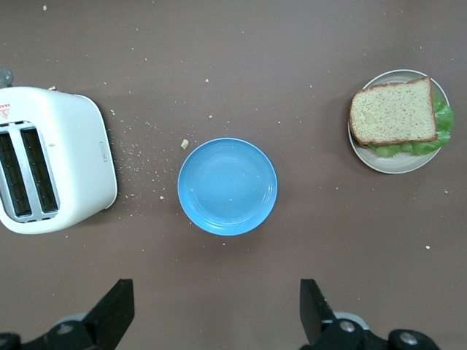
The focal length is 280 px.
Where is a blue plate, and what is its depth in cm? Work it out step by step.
Position in the image: (228, 180)
Edge pixels: (178, 186), (276, 186)
Span in pixels = 276 - 178 = 98 px
True span ≈ 19.5 cm
Distance = focal length · true span / span in pixels = 280 · 19.5 / 98 = 55.7 cm
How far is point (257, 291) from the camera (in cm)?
62.1
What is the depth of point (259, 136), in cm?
56.7
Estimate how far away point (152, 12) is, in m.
0.528
